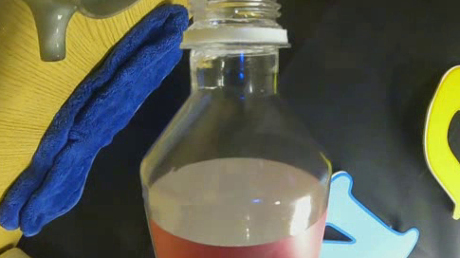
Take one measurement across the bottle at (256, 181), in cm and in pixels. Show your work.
Real span ≈ 5.2 cm
Opposite edges: (145, 200), (330, 169)
Span in pixels = sqrt((330 - 145)^2 + (200 - 169)^2) = 188 px
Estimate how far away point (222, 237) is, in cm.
7.0
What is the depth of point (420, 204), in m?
0.52
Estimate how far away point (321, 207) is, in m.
0.08
